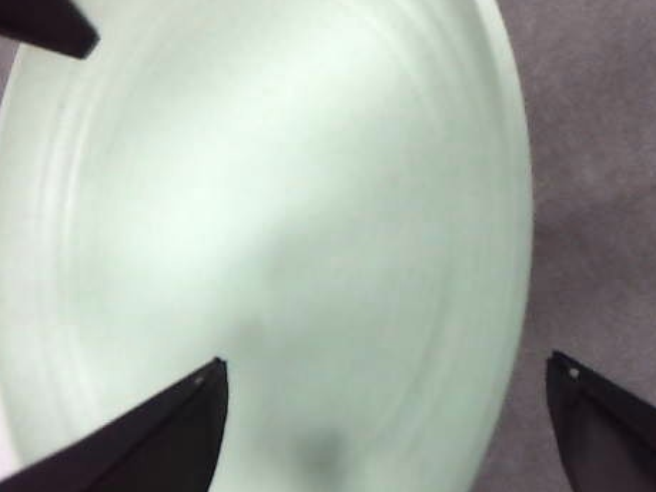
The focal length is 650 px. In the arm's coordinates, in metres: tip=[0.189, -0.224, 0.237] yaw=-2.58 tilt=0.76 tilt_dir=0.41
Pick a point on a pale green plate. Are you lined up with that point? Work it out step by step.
Pale green plate: pixel (277, 181)
Where the gripper would land if it went straight down: (450, 346)
Error right in the image ≈ -0.068 m
Error up in the image ≈ 0.030 m
Image right, in the arm's axes = (cos(yaw), sin(yaw)) = (cos(-2.58), sin(-2.58)) = (-0.846, -0.533)
Image up, in the arm's axes = (-sin(yaw), cos(yaw)) = (0.533, -0.846)
Move = error right × image right + error up × image up = -0.068 × (-0.846, -0.533) + 0.030 × (0.533, -0.846) = (0.074, 0.011) m
Target = tip + move = (0.189, -0.224) + (0.074, 0.011) = (0.263, -0.213) m
Length of the move = √(0.074² + 0.011²) = 0.075 m
Lined up (within 0.02 m)? 0.075 ≥ 0.02, so no
